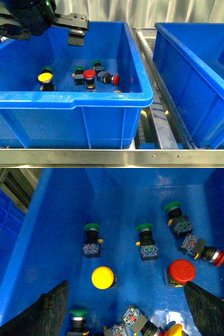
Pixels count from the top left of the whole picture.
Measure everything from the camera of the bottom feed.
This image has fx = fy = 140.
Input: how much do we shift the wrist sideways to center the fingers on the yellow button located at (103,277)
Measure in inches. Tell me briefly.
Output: Roughly 0.9 inches left.
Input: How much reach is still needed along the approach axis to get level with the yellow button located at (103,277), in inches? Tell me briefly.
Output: About 4.0 inches.
